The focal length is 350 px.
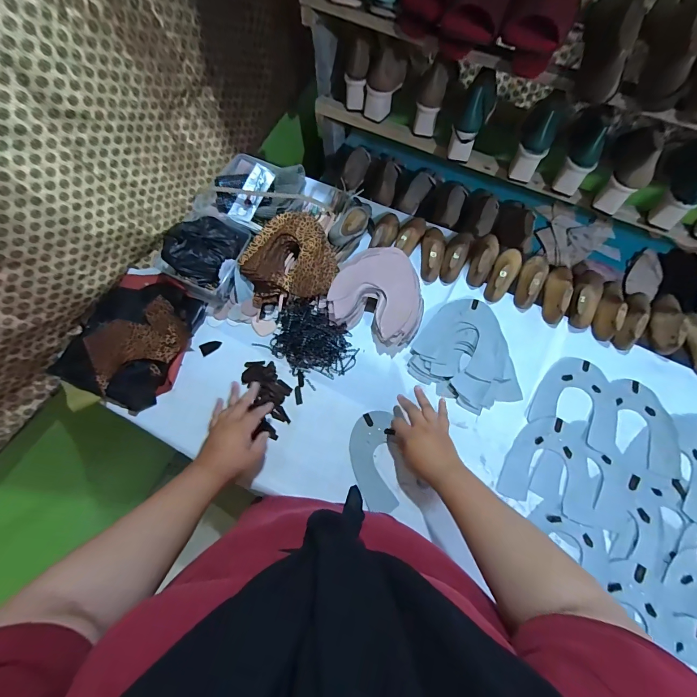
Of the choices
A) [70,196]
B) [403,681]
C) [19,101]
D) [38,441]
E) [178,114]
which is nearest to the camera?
[403,681]

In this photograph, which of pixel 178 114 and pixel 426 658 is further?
pixel 178 114

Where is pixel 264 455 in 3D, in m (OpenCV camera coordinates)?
(-0.150, 0.191, 0.624)

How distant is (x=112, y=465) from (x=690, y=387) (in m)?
1.424

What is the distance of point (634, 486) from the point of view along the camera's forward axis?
0.607 meters

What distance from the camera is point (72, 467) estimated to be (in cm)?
93.0

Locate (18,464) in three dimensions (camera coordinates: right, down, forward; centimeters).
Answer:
(-74.9, 26.4, 79.6)

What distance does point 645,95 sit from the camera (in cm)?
53.5

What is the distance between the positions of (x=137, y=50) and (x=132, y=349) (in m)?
0.520

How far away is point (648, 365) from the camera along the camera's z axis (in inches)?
27.58

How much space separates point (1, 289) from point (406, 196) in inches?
33.30

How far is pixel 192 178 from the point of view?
2.713ft

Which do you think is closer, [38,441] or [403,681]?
[403,681]

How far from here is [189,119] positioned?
2.484 feet

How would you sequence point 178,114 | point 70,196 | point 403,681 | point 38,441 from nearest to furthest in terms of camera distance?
1. point 403,681
2. point 70,196
3. point 178,114
4. point 38,441

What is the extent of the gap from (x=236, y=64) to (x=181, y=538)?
3.177ft

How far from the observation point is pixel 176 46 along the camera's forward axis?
662 mm

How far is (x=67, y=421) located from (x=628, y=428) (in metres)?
1.231

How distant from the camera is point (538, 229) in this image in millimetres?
990

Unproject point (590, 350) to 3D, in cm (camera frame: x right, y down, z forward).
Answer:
(48.6, 0.4, 70.4)

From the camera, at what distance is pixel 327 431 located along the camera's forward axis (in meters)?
0.651

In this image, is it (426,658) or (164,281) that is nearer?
(426,658)

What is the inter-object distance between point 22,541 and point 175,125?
1.059 metres
